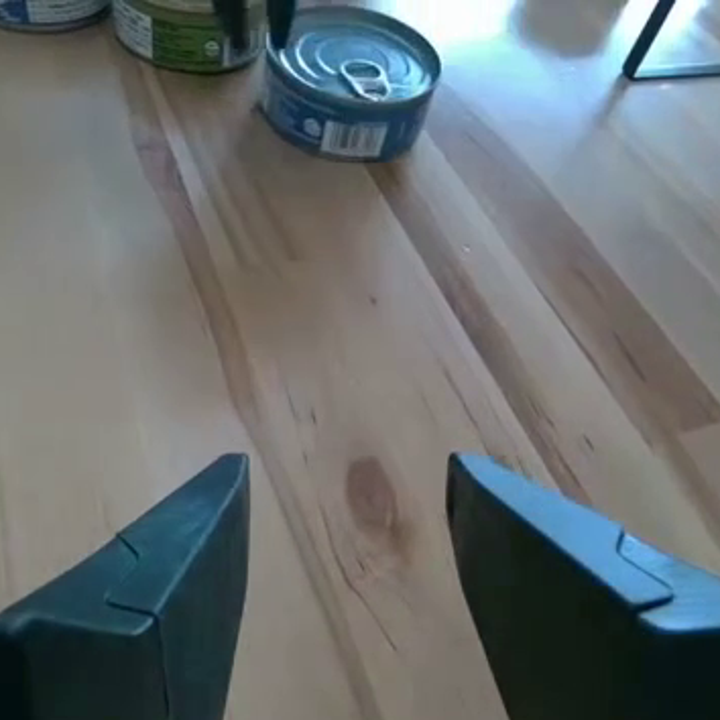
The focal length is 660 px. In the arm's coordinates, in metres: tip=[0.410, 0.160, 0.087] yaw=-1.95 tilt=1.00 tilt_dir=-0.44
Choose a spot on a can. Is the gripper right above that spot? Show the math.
Can: pixel (352, 74)
Where the gripper would land: (300, 635)
Gap right in the image: about 0.021 m
Gap up in the image: about 0.241 m
Image right, in the arm's axes = (cos(yaw), sin(yaw)) = (cos(-1.95), sin(-1.95)) = (-0.370, -0.929)
Image up, in the arm's axes = (-sin(yaw), cos(yaw)) = (0.929, -0.370)
Move = gap right * image right + gap up * image up = 0.021 * (-0.370, -0.929) + 0.241 * (0.929, -0.370) = (0.216, -0.109) m
Goal = tip + move = (0.410, 0.160) + (0.216, -0.109) = (0.626, 0.051) m
Distance to move = sqrt(0.216^2 + (-0.109)^2) = 0.242 m
Lined up (within 0.02 m)? 0.242 >= 0.02, so no
